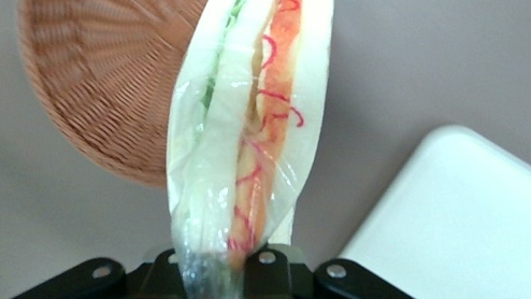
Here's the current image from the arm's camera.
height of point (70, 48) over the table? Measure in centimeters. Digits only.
2.0

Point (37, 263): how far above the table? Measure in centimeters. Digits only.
0.0

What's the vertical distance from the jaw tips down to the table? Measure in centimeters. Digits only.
26.6

